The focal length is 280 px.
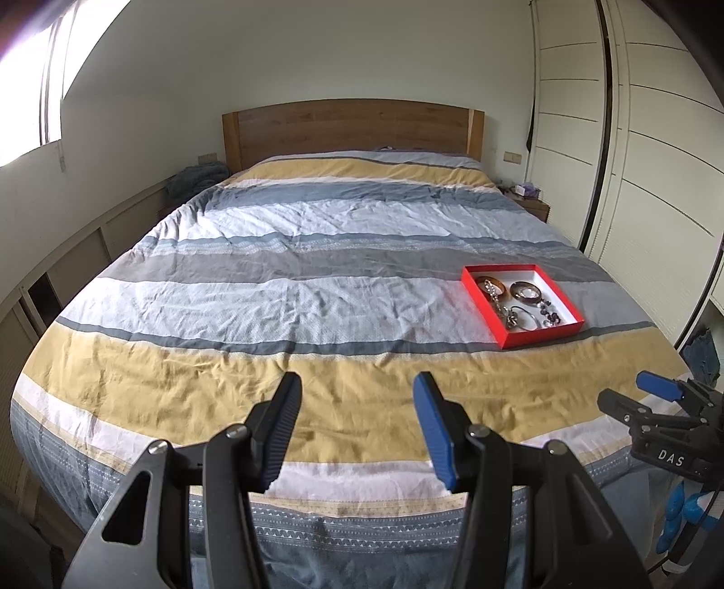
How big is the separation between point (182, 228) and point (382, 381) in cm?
93.4

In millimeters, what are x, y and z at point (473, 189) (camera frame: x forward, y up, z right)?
(1341, 637, 634)

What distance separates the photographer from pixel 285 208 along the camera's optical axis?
3.201 feet

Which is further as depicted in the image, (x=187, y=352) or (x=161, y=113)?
(x=161, y=113)

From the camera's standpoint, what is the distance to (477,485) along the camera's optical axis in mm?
57

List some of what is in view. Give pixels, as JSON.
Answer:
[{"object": "window", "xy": [27, 91]}]

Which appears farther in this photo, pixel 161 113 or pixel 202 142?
pixel 202 142

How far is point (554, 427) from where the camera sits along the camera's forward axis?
291 millimetres

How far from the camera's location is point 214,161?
1705 mm

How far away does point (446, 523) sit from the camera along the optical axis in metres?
0.209

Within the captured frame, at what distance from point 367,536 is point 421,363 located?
0.839 ft

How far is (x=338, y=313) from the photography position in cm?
48.6

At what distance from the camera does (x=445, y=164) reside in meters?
1.482

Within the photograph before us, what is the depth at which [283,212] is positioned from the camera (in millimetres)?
932

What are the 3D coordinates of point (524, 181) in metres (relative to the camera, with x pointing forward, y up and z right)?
(1.860, 1.034, 1.387)

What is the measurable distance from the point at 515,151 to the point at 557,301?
1.922 metres

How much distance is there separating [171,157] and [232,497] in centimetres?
229.3

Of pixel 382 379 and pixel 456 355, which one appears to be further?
pixel 456 355
